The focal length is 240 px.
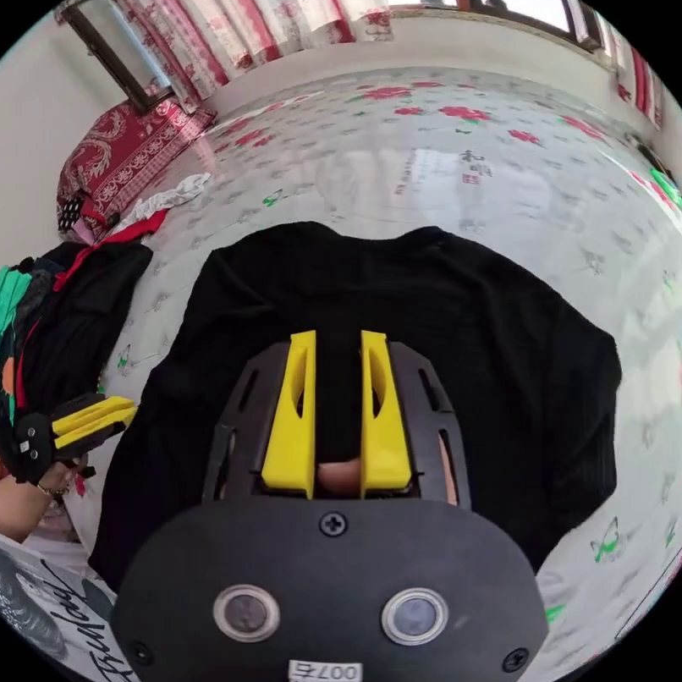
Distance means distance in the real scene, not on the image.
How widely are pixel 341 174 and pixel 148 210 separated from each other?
0.877m

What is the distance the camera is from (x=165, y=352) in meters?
0.375

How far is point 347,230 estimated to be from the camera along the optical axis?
0.375 meters

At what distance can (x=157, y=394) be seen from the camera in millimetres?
310

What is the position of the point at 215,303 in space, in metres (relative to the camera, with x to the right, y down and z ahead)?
(-0.201, -0.061, 0.343)

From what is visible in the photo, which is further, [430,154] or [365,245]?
[430,154]

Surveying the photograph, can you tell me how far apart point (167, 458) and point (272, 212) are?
50.8 centimetres

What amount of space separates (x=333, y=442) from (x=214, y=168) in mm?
1090

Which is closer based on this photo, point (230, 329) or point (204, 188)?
point (230, 329)

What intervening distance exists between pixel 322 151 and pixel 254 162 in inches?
10.56

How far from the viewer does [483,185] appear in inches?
13.90

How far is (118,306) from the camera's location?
0.453m

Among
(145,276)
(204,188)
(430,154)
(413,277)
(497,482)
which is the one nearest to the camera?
(497,482)

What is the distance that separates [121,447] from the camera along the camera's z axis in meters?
0.290

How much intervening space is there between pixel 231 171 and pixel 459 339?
2.928 feet

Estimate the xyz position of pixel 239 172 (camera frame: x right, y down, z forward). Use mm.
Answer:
(-332, -567, 627)

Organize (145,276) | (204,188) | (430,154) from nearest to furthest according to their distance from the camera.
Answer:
1. (430,154)
2. (145,276)
3. (204,188)

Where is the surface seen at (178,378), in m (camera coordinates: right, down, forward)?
(-0.250, 0.059, 0.311)

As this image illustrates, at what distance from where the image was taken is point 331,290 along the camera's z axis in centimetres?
31.9

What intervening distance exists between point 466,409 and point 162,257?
0.773 m

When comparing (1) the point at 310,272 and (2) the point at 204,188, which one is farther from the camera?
(2) the point at 204,188

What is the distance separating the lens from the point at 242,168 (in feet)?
2.076

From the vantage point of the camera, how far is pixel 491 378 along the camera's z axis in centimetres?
23.2
